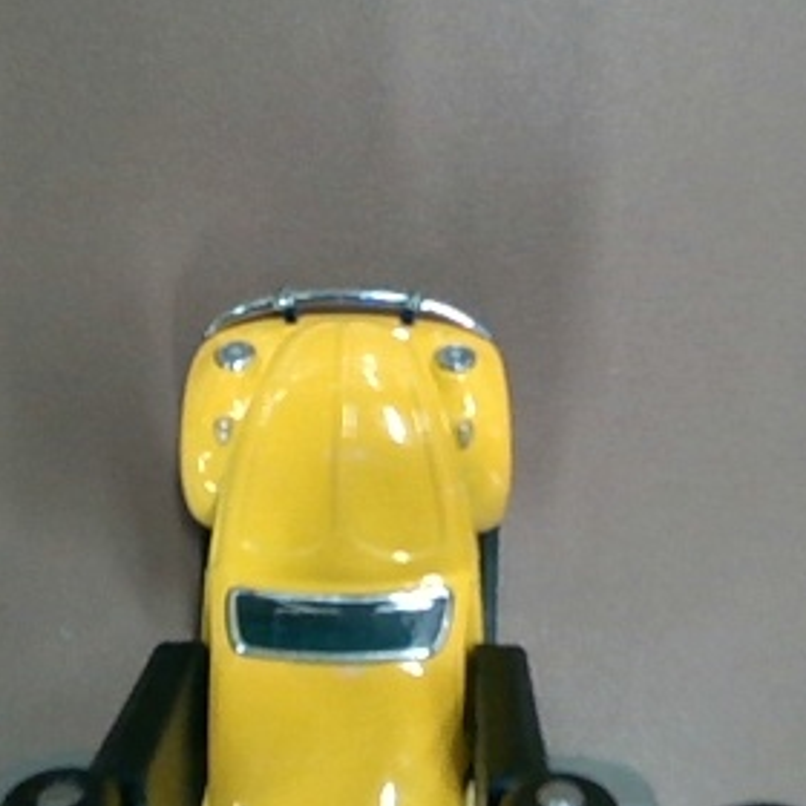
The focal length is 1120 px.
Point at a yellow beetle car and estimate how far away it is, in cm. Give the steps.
Pixel: (335, 617)
Edge pixels: (205, 640), (482, 640)
Apparent size = 482 − 205 = 277 px
True size ≈ 3.6 cm
Depth = focal length × true size / apparent size = 1120 × 3.6 / 277 = 14.6 cm
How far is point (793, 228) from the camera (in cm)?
17.4
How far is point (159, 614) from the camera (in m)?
0.17
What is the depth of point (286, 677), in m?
0.14
